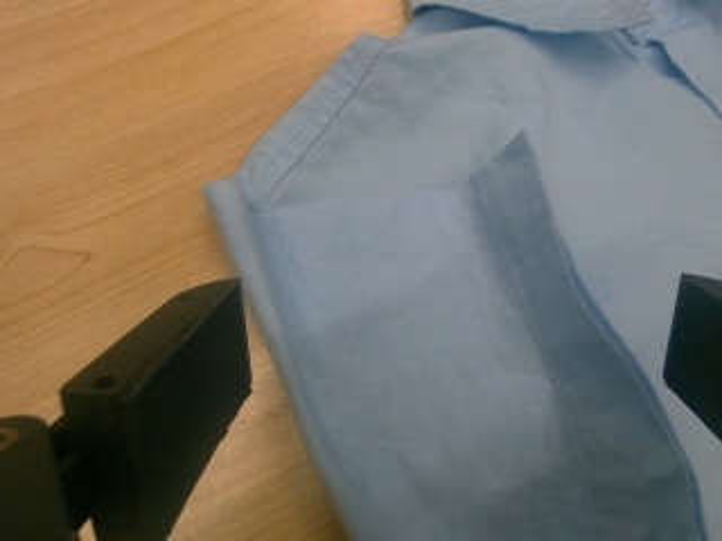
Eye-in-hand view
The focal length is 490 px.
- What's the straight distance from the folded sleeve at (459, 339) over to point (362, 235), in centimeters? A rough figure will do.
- Around 4 cm, point to point.
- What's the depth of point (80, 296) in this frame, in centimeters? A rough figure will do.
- Roughly 14 cm.
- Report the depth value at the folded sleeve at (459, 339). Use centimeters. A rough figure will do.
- 14 cm from the camera.
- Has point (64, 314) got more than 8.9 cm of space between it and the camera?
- Yes.
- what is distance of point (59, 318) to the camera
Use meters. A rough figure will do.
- Roughly 0.14 m from the viewpoint.
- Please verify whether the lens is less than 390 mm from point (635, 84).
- Yes.
